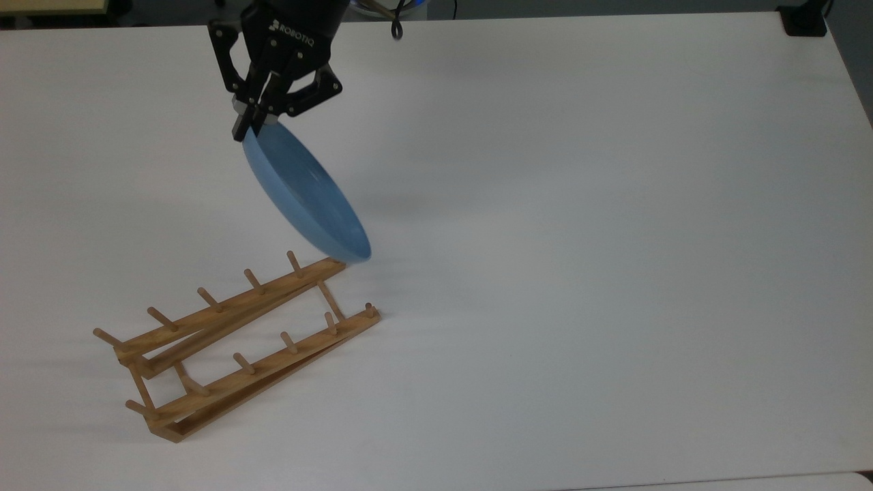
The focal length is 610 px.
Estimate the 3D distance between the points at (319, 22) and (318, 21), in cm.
0.1
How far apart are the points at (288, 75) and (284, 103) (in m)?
0.032
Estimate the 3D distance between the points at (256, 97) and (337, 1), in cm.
11.6
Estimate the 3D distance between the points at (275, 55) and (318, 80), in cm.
4.9
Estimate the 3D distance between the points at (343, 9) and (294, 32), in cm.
4.8
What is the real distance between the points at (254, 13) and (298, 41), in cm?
4.3
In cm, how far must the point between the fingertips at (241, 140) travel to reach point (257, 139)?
1.6
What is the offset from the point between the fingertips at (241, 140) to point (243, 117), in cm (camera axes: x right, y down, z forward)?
0.8, -1.8, -1.8
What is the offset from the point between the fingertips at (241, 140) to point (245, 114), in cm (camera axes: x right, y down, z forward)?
1.1, -2.0, -2.1
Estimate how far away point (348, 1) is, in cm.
53.5
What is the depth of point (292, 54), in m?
0.548
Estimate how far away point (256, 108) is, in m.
0.582
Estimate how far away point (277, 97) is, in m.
0.566
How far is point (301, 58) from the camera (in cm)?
54.8
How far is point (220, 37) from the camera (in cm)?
52.2
